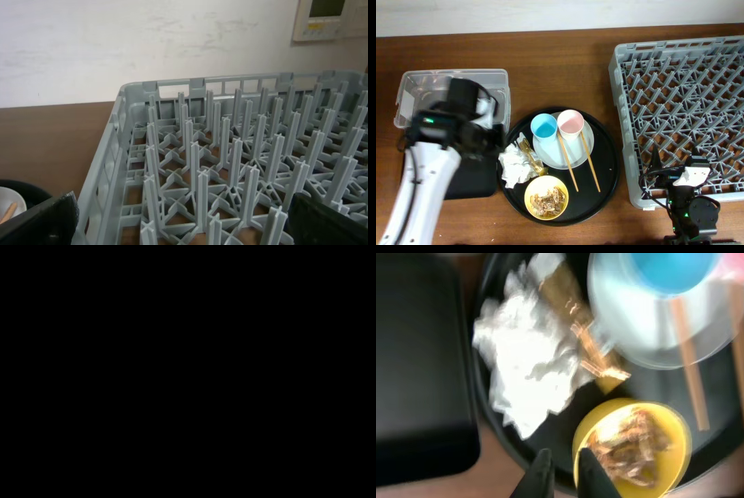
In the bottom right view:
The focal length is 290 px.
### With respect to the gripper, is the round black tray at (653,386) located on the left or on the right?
right

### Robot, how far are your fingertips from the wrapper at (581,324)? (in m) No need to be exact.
0.17

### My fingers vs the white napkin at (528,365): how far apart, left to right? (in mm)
left 35

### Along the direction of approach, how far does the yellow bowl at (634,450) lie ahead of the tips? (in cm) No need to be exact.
16

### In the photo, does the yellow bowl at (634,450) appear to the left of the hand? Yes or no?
No

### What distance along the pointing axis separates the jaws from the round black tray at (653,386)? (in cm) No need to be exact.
21

